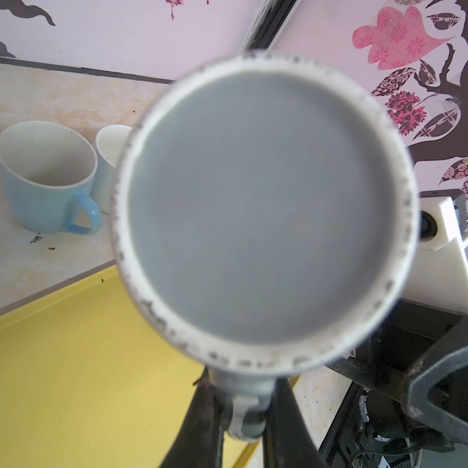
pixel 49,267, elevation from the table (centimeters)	0.0
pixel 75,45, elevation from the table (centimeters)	1.5
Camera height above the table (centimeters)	34.2
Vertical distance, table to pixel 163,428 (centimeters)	0.0
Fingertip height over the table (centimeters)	25.3
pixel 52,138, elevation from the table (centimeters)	8.5
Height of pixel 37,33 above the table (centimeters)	2.2
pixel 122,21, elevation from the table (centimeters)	7.0
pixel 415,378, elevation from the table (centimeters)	26.6
